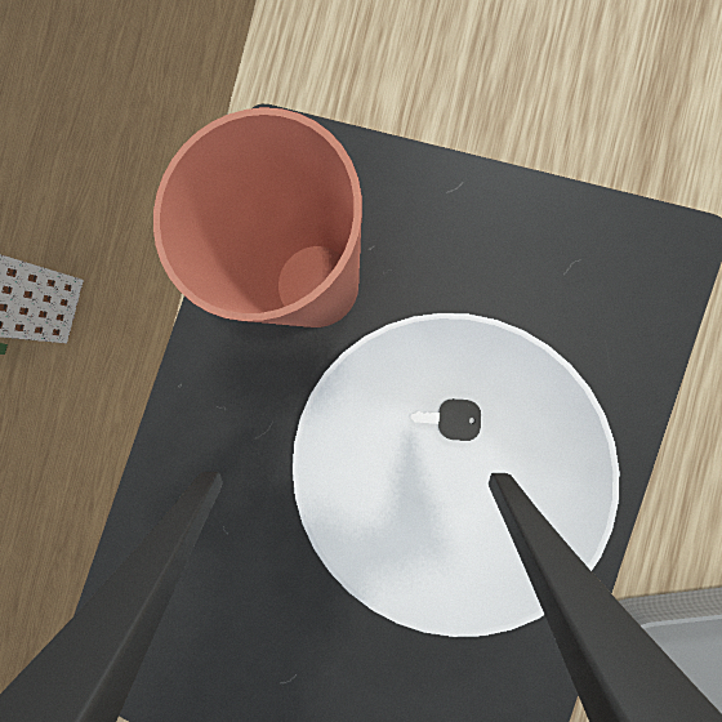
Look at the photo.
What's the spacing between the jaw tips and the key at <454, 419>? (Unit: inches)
~4.6 in
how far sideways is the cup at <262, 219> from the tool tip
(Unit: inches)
2.2 in to the left
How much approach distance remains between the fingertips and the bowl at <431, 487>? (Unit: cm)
~6.8 cm
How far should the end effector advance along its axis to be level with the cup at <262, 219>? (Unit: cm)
~12.5 cm
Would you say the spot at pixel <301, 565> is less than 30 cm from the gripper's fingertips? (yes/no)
yes
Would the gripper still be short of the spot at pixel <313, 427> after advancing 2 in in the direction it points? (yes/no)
yes
